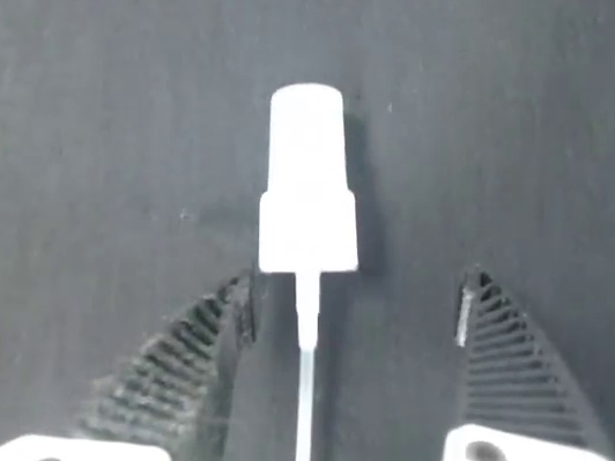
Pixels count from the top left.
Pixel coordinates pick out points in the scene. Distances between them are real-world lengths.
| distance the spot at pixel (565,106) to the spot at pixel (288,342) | 3.9 inches. |
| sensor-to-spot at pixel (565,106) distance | 5.7 inches. |
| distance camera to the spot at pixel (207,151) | 5.6 inches. |
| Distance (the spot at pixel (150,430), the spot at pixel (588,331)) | 4.7 inches. |
